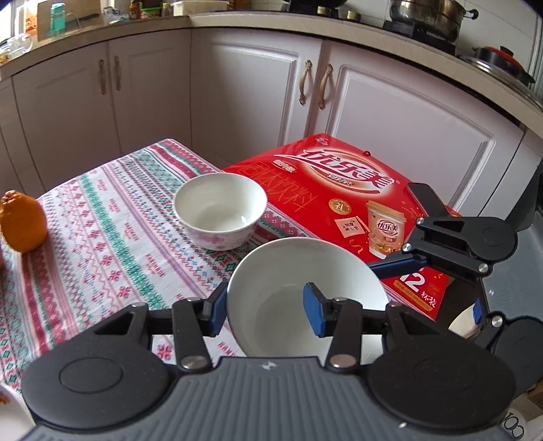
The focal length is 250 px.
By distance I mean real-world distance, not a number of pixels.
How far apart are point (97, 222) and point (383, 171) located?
0.570 metres

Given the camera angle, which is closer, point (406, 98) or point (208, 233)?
point (208, 233)

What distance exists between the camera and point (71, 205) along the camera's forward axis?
32.4 cm

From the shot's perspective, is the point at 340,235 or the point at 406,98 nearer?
the point at 340,235

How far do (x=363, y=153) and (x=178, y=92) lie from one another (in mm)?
875

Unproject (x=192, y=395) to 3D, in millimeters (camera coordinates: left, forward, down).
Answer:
(17, 44, 36)

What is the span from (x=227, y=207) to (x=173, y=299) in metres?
0.144

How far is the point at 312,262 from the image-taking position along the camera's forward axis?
187 millimetres

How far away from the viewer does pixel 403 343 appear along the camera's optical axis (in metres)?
0.062

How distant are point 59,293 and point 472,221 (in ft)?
1.388

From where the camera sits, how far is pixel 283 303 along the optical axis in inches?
7.02

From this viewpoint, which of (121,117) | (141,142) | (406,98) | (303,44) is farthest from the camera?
(141,142)

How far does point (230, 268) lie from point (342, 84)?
61.3 cm

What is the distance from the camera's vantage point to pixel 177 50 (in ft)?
2.712

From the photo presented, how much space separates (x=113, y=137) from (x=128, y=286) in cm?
89.1

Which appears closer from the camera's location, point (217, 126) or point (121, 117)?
point (121, 117)

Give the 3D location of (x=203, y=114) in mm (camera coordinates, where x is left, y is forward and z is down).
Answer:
(303, 1054, -521)

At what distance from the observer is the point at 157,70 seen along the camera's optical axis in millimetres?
825

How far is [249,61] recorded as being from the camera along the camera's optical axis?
741 millimetres

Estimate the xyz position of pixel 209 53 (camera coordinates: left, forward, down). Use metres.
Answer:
(0.242, 0.826, -0.708)

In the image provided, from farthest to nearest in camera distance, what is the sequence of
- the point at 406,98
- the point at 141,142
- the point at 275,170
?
the point at 141,142 > the point at 406,98 > the point at 275,170

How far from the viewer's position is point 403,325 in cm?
7.6

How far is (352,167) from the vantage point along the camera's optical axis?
0.513 m
